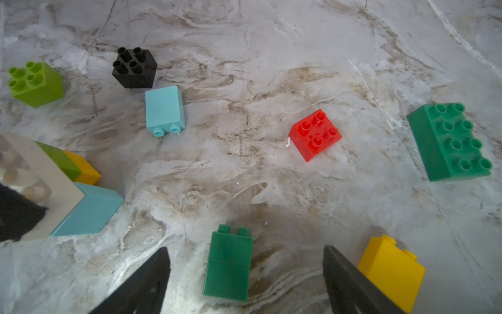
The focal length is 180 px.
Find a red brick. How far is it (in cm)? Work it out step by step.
Position in the image: (315, 134)
Endpoints: (302, 119), (324, 150)
Size in pixels = √((324 - 302)² + (150 - 119)²) = 38 px
Actual size ≈ 3.1 cm
Distance from the camera = focal length · actual size / size in pixels = 180 · 3.1 / 38 = 14.7 cm
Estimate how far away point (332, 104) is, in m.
0.184
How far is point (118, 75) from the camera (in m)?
0.177
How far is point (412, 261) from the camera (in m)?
0.126
